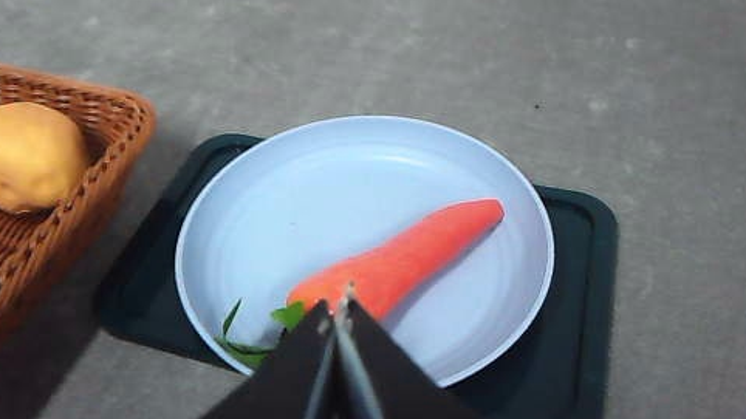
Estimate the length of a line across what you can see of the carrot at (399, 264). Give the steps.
Physical size ≈ 2.8 cm
Endpoints: (387, 241), (413, 290)
Size in the image = √((413 − 387)² + (290 − 241)²) = 55 px
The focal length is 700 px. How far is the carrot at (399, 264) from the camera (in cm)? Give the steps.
Distance from the camera = focal length × physical size / size in the image = 700 × 2.8 / 55 = 35.6 cm
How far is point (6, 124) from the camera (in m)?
0.383
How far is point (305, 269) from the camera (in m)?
0.381
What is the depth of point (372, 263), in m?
0.338
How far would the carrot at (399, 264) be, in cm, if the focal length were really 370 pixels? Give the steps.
Distance from the camera = focal length × physical size / size in the image = 370 × 2.8 / 55 = 18.8 cm
